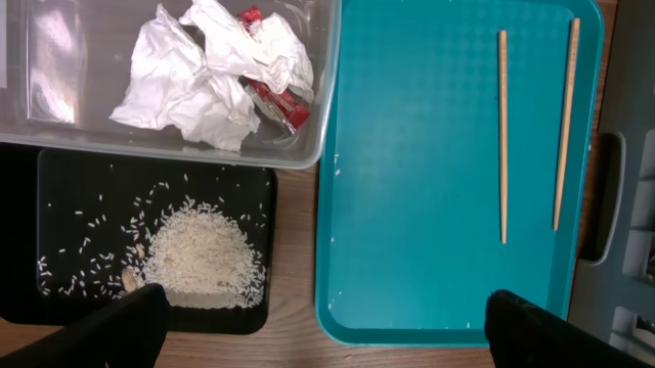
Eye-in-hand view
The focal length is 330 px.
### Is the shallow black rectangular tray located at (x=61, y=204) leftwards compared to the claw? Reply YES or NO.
YES

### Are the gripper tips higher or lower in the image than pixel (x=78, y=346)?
higher

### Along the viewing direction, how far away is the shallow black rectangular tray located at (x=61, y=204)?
around 35.7 centimeters

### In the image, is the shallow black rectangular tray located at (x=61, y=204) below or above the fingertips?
above

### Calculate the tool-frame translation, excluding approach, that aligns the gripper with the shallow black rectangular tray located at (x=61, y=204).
left by 29.0 centimeters, then down by 10.4 centimeters

